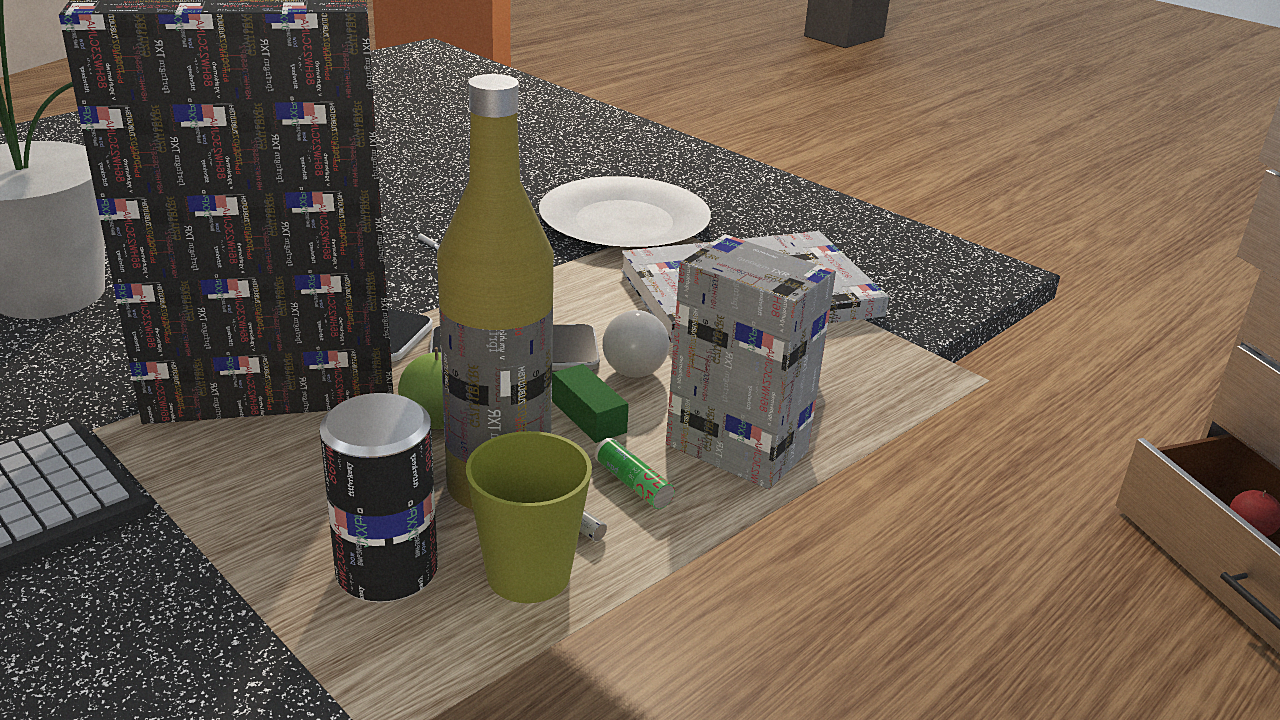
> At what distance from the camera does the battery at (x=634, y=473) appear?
About 85.0 centimeters.
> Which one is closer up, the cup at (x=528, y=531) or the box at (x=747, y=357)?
The cup.
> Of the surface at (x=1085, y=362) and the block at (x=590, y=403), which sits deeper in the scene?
The surface at (x=1085, y=362).
